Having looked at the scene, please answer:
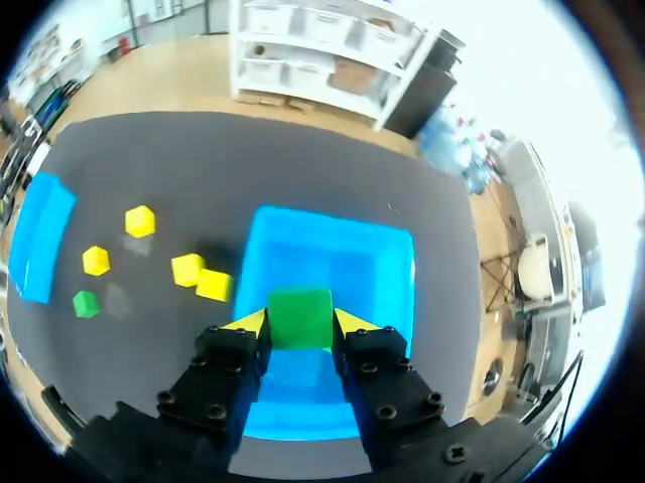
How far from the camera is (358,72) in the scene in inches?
43.98

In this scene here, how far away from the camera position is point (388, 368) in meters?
0.06

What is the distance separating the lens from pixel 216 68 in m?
1.45

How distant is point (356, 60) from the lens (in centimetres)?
103.7

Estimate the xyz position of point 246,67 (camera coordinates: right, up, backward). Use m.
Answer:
(-0.430, 1.132, -1.062)

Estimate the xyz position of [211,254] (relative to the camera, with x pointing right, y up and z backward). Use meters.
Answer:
(-0.122, -0.024, -0.243)

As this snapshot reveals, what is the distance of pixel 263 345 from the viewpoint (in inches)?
3.52

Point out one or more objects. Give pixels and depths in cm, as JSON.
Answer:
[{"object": "bin", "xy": [343, 256], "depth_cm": 26.4}]

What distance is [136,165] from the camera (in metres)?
0.26

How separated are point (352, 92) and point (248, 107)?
2.512 feet

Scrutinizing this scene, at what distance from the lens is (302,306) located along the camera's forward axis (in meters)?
0.10

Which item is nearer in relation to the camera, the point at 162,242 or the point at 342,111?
the point at 162,242

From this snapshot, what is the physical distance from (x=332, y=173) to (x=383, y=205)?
0.09 m

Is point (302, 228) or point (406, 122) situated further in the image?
point (406, 122)

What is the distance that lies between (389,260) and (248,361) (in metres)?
0.22

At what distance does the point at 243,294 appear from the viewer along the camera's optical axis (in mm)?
172

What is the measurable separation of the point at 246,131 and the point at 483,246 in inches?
65.83

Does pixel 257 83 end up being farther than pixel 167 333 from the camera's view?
Yes
